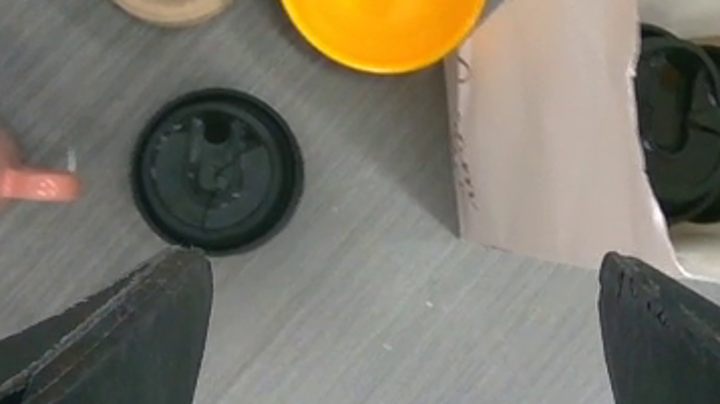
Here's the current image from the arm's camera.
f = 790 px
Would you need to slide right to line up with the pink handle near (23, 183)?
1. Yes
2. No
2
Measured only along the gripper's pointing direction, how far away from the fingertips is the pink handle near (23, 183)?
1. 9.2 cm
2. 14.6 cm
2
